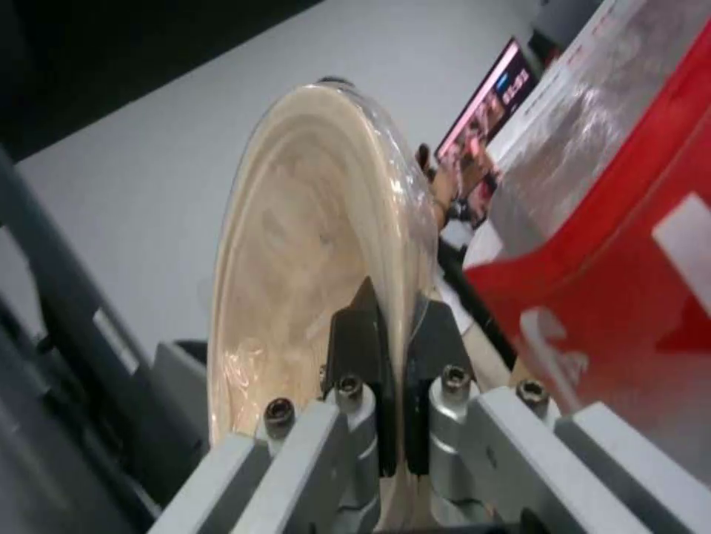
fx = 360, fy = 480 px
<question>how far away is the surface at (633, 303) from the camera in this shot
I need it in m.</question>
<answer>0.24 meters</answer>
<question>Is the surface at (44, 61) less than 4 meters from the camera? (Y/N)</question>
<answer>Y</answer>
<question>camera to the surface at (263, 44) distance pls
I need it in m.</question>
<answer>3.41 meters</answer>
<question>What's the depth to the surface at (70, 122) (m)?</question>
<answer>2.57 meters</answer>
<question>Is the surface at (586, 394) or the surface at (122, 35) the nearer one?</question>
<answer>The surface at (586, 394)</answer>
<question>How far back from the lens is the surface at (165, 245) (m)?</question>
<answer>2.57 meters</answer>
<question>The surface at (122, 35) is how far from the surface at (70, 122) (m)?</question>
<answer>0.68 meters</answer>
